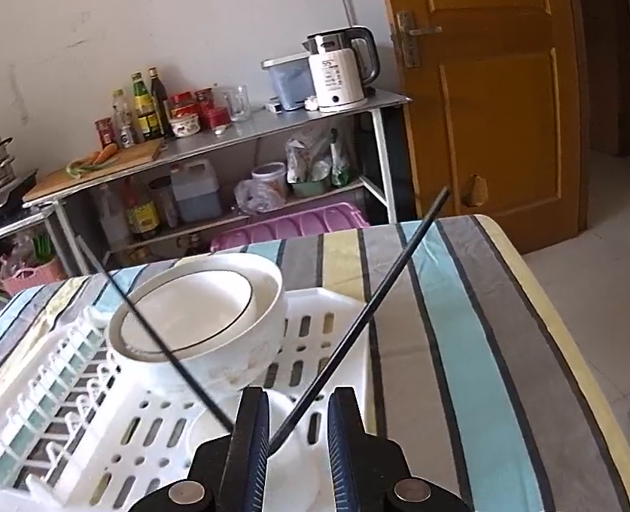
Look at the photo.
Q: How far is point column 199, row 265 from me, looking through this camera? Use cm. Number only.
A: 43.1
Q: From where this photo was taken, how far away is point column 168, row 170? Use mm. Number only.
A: 1644
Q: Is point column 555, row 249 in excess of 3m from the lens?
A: No.
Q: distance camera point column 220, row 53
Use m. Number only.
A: 1.567
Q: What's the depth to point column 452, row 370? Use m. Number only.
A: 0.358
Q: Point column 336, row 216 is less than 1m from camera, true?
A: No.
